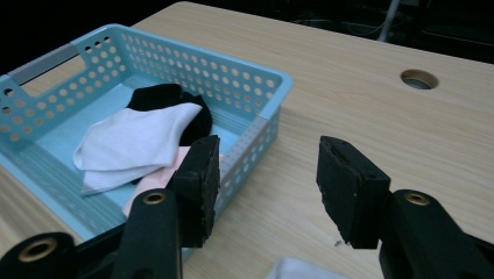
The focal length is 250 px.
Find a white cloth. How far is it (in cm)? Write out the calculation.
Pixel: (127, 147)
Edges: (76, 165), (194, 117)
Apparent size = sqrt((194 - 76)^2 + (165 - 117)^2) = 127 px
Real size: about 14.4 cm
Depth = focal length * real size / apparent size = 250 * 14.4 / 127 = 28.3 cm
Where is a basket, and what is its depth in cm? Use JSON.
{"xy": [133, 59], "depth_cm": 38.3}
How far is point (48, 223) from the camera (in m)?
0.251
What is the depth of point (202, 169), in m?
0.076
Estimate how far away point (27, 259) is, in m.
0.052
